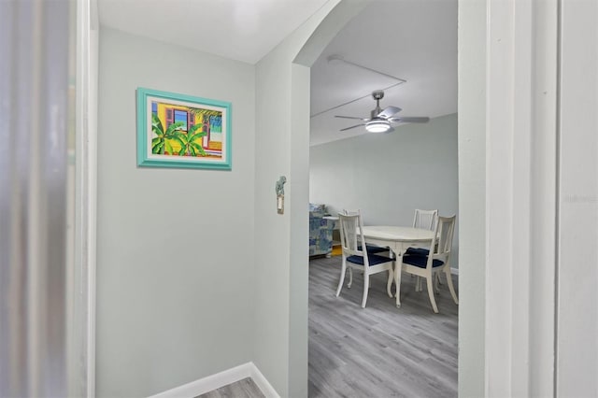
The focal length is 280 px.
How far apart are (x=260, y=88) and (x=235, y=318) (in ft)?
5.46

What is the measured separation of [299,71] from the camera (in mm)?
1690

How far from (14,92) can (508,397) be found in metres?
0.79

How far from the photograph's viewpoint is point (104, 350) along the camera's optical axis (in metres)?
1.63

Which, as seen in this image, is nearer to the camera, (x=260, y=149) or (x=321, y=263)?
(x=260, y=149)

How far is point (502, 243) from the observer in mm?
522

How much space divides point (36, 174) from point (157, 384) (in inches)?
81.6

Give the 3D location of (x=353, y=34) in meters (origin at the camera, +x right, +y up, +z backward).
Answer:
(0.44, 1.32, -2.26)

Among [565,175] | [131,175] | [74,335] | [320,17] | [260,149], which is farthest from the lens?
[260,149]

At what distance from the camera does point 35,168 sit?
0.69 feet

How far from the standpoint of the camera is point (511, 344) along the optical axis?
19.7 inches

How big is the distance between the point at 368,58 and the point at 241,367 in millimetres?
2854

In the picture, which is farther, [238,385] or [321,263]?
[321,263]

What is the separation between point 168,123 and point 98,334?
1295mm

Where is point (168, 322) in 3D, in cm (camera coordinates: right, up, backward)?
(-84, -80, -183)

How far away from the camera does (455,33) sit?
2.21 m

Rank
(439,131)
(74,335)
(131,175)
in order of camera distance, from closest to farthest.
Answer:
(74,335) < (131,175) < (439,131)

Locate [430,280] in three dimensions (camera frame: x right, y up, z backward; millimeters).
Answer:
(1445, -900, -3119)

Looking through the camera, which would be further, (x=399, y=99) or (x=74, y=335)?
(x=399, y=99)

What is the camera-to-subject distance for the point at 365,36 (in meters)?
2.31

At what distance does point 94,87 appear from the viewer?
1488 mm

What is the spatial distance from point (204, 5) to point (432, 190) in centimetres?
461

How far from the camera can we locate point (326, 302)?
11.3 feet
